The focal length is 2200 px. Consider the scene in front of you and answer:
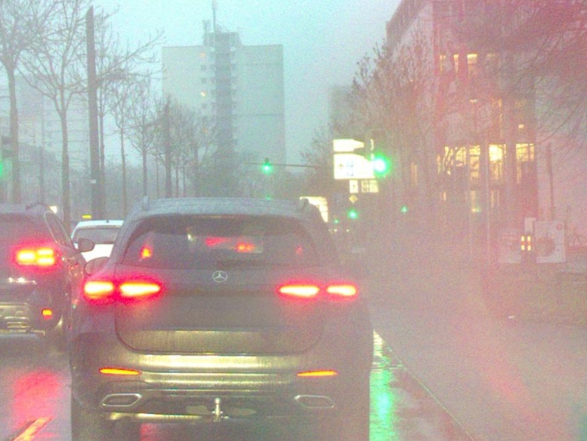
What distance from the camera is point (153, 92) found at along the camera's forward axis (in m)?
12.7

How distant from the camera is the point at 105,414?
12645mm

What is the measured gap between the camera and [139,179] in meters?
12.7

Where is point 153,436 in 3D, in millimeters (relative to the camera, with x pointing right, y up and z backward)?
(-804, -1239, -12691)

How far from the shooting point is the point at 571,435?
14.8 metres

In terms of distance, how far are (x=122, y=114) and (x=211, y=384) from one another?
1.62 m

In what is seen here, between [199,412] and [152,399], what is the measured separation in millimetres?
287

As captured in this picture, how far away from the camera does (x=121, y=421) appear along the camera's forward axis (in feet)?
41.7

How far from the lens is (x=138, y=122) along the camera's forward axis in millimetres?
12710

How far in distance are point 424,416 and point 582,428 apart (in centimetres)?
284

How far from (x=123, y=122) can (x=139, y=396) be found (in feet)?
5.16

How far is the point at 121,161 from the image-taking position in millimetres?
12768

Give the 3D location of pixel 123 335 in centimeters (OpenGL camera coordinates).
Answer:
(-98, -66, -1271)

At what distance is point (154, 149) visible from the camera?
12.8 m

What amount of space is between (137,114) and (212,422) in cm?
181

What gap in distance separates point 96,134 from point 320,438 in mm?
2185

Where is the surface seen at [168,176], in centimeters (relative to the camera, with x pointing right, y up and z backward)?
(-72, 25, -1276)

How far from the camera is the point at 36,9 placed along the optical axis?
2004 inches
